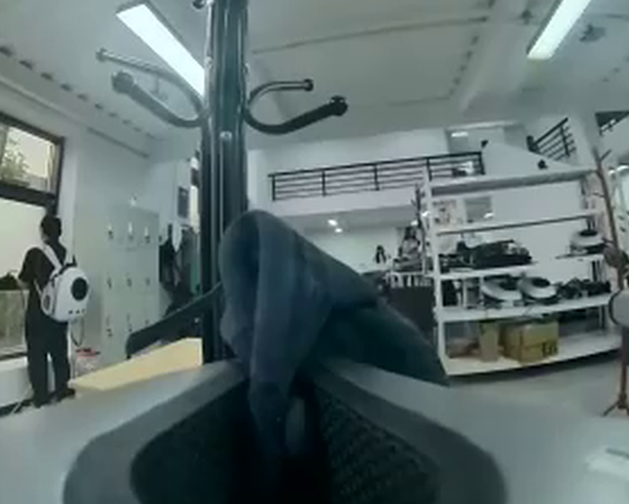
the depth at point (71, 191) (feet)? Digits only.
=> 9.7
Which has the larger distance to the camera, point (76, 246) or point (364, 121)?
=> point (364, 121)
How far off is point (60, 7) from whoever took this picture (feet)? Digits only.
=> 5.0
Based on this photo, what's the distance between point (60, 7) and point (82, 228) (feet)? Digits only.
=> 6.6
